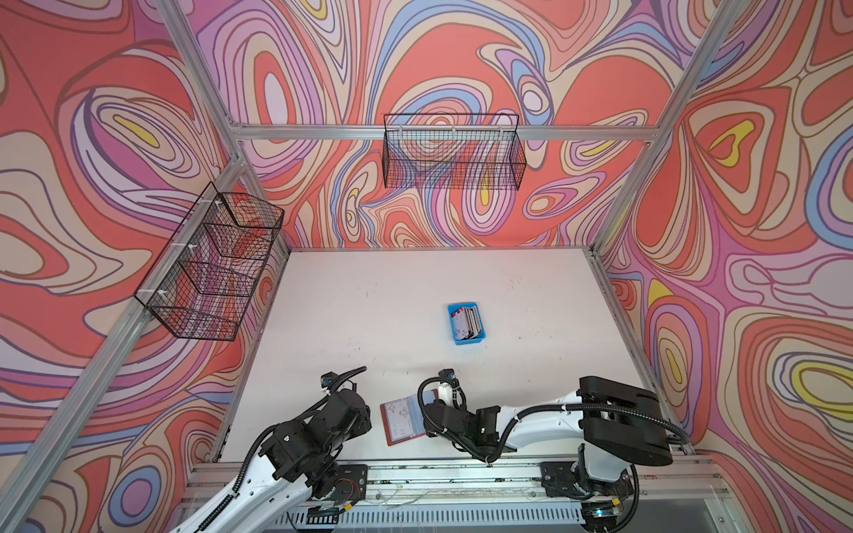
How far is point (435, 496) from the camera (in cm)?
73.5
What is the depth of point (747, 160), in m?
0.68
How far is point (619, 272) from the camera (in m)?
1.15
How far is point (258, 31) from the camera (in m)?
0.77
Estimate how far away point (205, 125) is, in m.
0.84
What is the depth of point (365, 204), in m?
1.14
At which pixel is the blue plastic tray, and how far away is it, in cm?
(467, 323), 98.4 cm
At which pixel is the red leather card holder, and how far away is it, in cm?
(403, 420), 82.7 cm
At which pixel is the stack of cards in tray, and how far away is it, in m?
(467, 325), 0.976 m
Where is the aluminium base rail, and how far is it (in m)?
(446, 496), 0.736 m
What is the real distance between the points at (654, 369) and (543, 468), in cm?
49.3
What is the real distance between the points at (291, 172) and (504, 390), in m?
0.93
